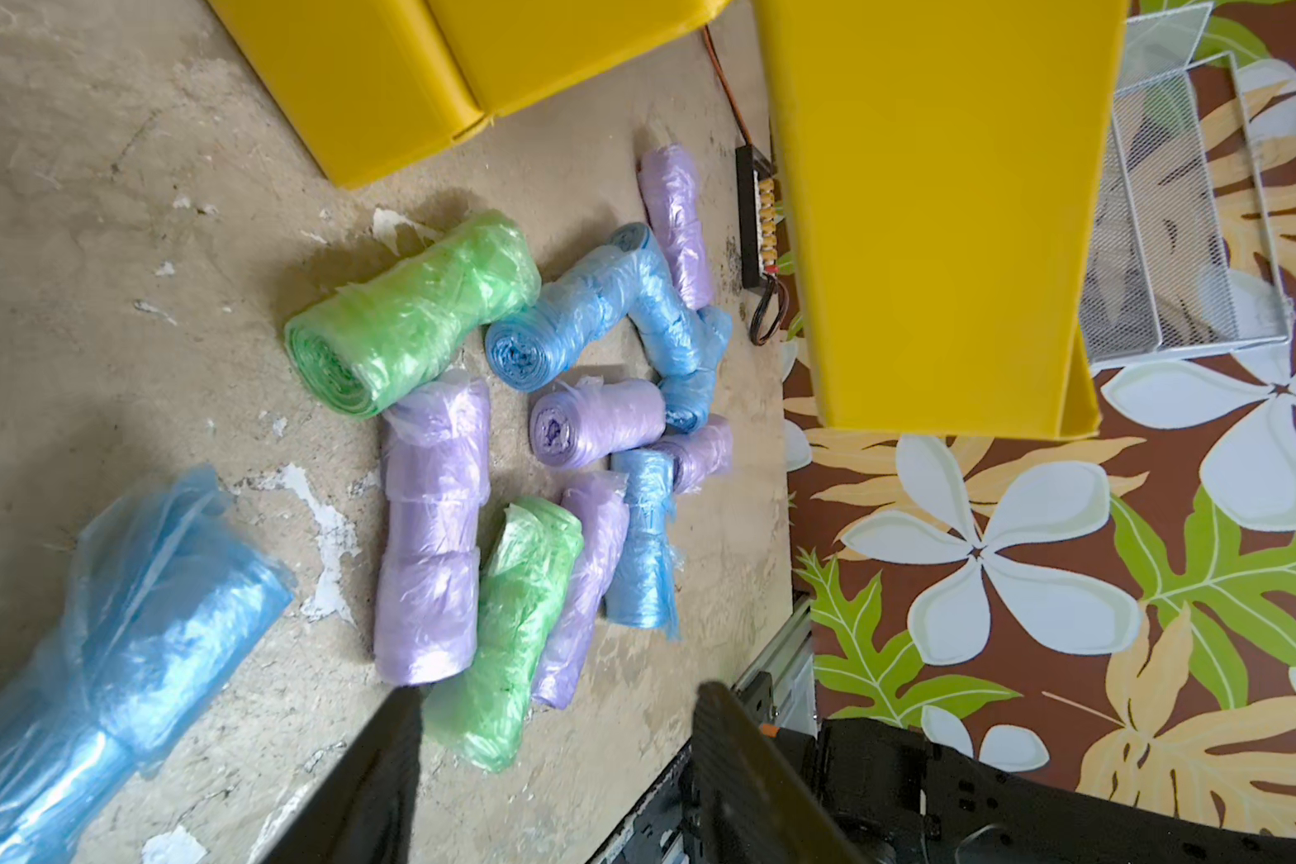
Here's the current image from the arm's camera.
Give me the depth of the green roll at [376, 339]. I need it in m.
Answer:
0.176 m
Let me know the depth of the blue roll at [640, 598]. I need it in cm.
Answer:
32.4 cm
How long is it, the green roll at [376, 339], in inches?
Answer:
4.0 in
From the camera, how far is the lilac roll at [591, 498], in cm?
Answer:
28.7 cm
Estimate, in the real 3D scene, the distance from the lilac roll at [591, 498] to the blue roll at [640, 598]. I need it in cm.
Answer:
7.7 cm
